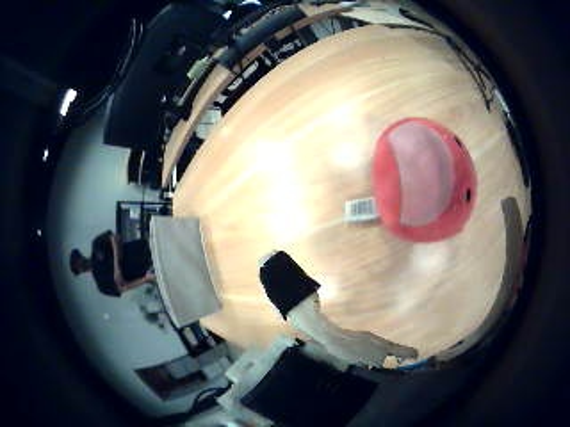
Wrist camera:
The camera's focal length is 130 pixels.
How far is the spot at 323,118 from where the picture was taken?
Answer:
19.3 cm
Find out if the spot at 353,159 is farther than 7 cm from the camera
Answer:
yep
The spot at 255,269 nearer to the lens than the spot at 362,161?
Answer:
nope
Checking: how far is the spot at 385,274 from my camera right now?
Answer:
14.2 cm
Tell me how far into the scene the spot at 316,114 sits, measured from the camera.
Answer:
20.0 cm
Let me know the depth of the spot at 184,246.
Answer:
34.2 cm
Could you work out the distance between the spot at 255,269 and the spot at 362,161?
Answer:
28.3 cm
